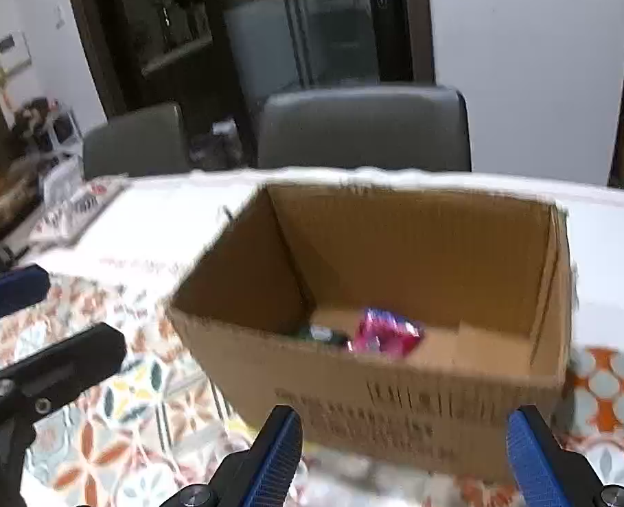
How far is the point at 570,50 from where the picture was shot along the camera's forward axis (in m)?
0.961

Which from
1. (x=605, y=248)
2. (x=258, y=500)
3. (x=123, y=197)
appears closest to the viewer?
(x=258, y=500)

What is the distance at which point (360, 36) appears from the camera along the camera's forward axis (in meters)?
1.322

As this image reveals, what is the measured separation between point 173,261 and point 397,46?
107.7 centimetres

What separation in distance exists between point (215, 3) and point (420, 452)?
5.523ft

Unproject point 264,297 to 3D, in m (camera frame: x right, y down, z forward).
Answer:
(-0.041, 0.037, 0.359)

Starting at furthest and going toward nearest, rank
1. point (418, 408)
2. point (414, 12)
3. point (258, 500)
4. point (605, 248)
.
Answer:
point (414, 12) > point (605, 248) > point (418, 408) > point (258, 500)

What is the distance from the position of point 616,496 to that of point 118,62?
224.3 cm

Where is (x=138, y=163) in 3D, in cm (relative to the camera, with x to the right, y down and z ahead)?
(-42.2, -21.8, 94.2)

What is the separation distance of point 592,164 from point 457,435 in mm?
1307

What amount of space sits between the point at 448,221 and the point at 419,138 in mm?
374

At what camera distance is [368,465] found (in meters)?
0.290

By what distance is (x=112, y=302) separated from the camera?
54.8cm

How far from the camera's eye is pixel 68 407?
416 millimetres

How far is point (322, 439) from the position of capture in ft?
0.953

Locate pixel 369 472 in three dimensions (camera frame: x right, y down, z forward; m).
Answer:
(0.038, 0.163, 0.285)

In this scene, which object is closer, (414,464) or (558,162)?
(414,464)

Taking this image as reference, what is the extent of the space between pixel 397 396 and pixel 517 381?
0.064m

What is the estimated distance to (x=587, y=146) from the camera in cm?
111.2

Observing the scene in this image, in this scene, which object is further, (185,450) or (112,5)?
(112,5)

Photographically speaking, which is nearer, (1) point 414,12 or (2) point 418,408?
(2) point 418,408

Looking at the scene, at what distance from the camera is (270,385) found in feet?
0.828

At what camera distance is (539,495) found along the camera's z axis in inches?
2.85
